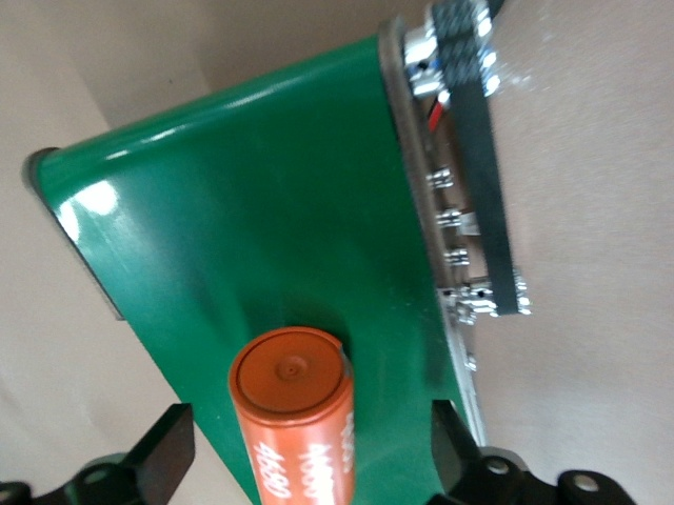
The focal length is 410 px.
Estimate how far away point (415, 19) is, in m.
0.158
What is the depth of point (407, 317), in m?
0.148
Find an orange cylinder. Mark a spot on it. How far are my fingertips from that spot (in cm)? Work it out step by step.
Where the fingertips would meet: at (314, 411), depth ≈ 16.4 cm
Orange cylinder: at (291, 378), depth ≈ 14.3 cm
Forward = object depth - fingertip depth = 14.3 - 16.4 = -2.1 cm
Right of the fingertips ≈ -0.7 cm
Down from the fingertips ≈ -2.0 cm
Distance = √(forward² + right² + down²) = √((-2.1)² + (-0.7)² + (-2.0)²) = 3.0 cm
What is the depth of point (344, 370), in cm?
14.5
